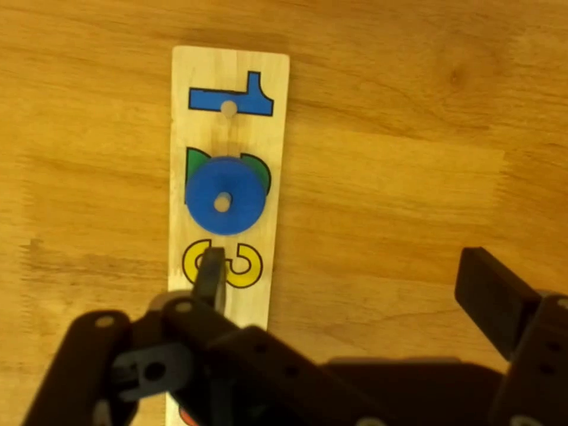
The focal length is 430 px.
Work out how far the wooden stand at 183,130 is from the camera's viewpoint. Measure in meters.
It's 0.211 meters away.
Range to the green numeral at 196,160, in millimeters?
Somewhere near 214 millimeters.
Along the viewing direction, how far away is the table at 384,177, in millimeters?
I'd say 231 millimeters.
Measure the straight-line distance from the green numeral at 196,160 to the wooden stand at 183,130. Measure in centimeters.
The distance is about 1.6 centimeters.
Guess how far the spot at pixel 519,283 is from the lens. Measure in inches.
About 5.2 inches.
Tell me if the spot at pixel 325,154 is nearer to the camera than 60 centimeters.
yes
